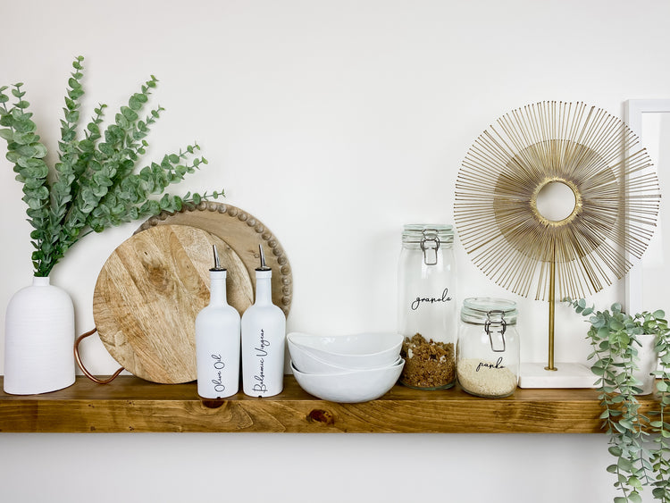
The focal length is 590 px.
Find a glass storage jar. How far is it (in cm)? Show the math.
Position in the image: (427, 306)
Edge pixels: (425, 224), (429, 389)
Span in the image = sqrt((429 - 425)**2 + (389 - 224)**2) = 165 px
Physical span ~ 30.1 cm
Distance from the camera = focal length * physical span / span in the image = 590 * 30.1 / 165 = 107.6 cm
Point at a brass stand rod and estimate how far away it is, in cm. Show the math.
Position in the image: (552, 309)
Edge pixels: (550, 369), (554, 243)
Span in the image = sqrt((554 - 550)**2 + (369 - 243)**2) = 126 px
Physical span ~ 22.9 cm
Distance from the camera = focal length * physical span / span in the image = 590 * 22.9 / 126 = 107.2 cm
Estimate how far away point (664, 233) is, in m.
1.091
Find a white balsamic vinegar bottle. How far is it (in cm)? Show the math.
Position in the image: (263, 340)
Edge pixels: (262, 247), (262, 396)
Span in the image = 396 - 247 = 149 px
Physical span ~ 25.7 cm
Distance from the camera = focal length * physical span / span in the image = 590 * 25.7 / 149 = 101.8 cm
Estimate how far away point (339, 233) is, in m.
1.129
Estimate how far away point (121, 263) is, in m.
1.085
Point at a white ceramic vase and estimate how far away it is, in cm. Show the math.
Position in the image: (38, 339)
Edge pixels: (34, 394), (44, 278)
Span in the image = sqrt((44 - 34)**2 + (394 - 278)**2) = 116 px
Physical span ~ 20.9 cm
Distance from the camera = focal length * physical span / span in the image = 590 * 20.9 / 116 = 106.3 cm
